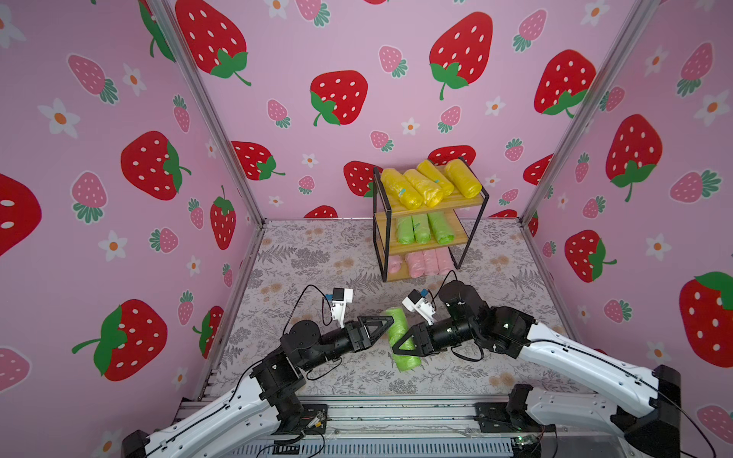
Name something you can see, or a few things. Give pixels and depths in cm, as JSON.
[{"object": "wooden shelf black metal frame", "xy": [426, 242], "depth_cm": 91.4}]
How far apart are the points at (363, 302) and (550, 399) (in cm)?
58.3
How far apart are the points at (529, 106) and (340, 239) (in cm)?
81.8
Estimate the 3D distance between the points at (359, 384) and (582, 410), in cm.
53.4
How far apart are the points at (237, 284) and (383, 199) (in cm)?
69.5
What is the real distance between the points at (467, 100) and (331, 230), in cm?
69.8
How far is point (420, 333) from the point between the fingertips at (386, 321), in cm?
8.6
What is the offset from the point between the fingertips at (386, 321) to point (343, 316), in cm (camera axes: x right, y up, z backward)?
-9.7, 2.1, 3.7
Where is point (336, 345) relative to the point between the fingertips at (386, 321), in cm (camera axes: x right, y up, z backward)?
-10.8, -3.2, 6.5
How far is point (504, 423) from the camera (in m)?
0.74
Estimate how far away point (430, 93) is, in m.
0.87
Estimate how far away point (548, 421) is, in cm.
61.9
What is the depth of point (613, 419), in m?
0.48
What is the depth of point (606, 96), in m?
0.83
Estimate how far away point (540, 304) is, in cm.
97.8
